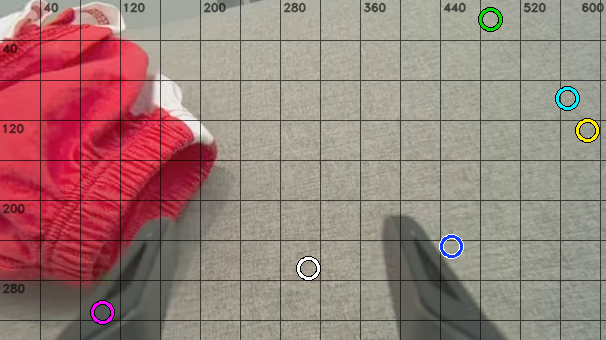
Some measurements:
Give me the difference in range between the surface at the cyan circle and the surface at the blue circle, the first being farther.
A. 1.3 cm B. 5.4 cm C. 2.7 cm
B.
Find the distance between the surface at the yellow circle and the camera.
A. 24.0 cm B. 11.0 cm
A.
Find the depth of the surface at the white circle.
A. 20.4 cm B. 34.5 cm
A.
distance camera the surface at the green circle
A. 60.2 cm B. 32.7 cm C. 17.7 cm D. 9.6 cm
B.
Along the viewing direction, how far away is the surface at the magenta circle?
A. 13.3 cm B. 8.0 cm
B.
